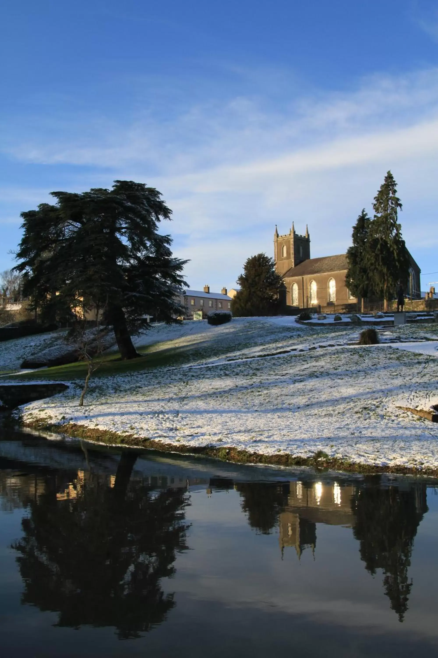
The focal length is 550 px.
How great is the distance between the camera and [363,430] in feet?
51.5

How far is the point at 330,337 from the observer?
3475cm

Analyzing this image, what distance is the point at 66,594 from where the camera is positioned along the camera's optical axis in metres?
6.03

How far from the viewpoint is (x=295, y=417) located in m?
18.2

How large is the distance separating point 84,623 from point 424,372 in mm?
19604

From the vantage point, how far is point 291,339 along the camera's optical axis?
36.3 metres

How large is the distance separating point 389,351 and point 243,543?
71.9 feet

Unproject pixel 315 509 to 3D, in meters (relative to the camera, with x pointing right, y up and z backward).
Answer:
(1.63, -3.06, -9.38)

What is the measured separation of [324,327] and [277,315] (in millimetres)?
22321

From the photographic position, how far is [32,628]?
5340 mm

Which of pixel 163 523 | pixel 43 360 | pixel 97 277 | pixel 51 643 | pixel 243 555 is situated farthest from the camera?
pixel 43 360

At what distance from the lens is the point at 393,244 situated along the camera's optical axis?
5809 centimetres

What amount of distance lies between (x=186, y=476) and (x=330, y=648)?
26.0ft

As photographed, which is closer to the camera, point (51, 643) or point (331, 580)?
point (51, 643)

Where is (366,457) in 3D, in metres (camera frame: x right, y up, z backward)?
(3.50, -3.06, -13.18)

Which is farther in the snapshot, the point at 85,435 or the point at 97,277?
the point at 97,277

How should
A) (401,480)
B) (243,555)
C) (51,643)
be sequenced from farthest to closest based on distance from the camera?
1. (401,480)
2. (243,555)
3. (51,643)

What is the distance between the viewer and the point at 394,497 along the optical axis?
10172 millimetres

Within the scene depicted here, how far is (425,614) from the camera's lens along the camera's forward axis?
18.3 ft

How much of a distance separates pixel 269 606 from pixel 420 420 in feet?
38.7

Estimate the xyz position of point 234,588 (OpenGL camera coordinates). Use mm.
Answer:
(178, -2901, -6203)

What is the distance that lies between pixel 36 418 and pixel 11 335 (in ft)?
131

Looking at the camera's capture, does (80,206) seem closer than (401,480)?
No
